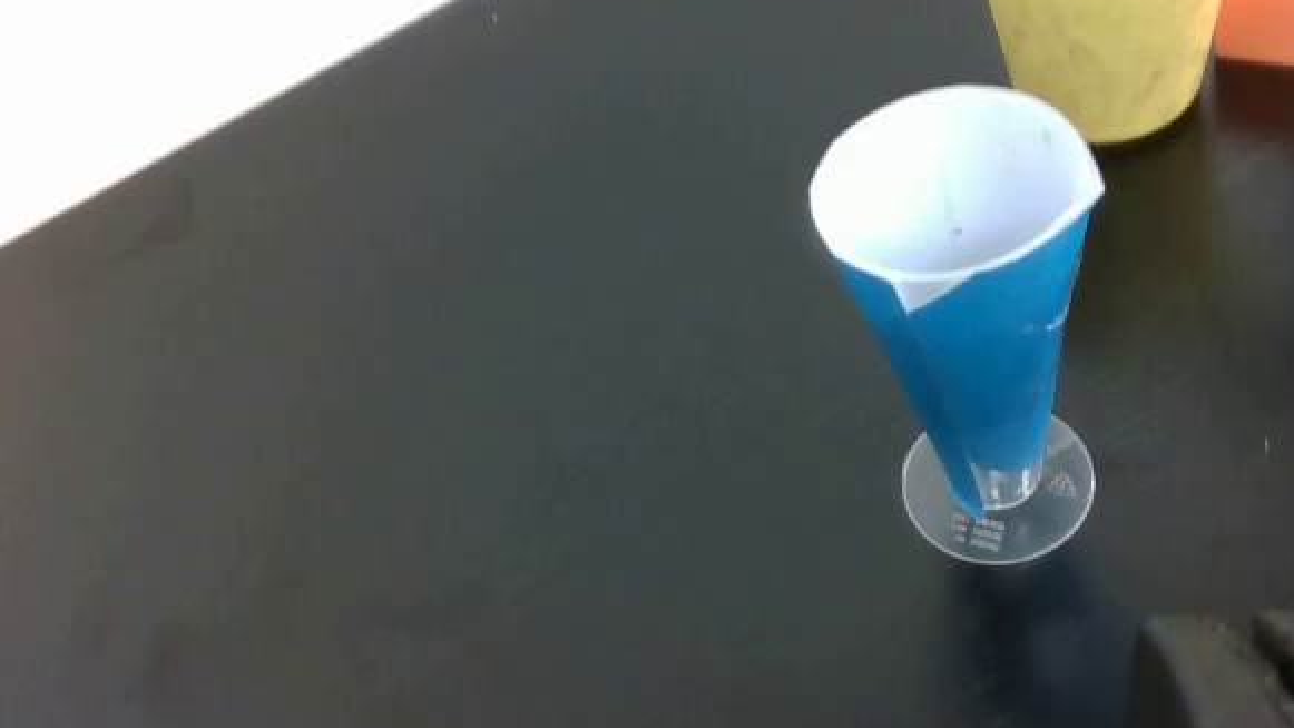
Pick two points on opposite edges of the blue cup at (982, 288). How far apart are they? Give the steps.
True size ~ 5.1 cm
Endpoints: (880, 341), (1084, 237)
Size in pixels = sqrt((1084 - 880)**2 + (341 - 237)**2) = 229 px
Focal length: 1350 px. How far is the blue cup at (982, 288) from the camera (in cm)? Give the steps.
Distance from the camera = focal length * true size / size in pixels = 1350 * 5.1 / 229 = 30.1 cm
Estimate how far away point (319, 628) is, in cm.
41.3
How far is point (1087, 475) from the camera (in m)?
0.38
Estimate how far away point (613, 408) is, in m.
0.44
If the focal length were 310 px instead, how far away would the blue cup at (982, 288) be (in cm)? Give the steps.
Distance from the camera = focal length * true size / size in pixels = 310 * 5.1 / 229 = 6.9 cm
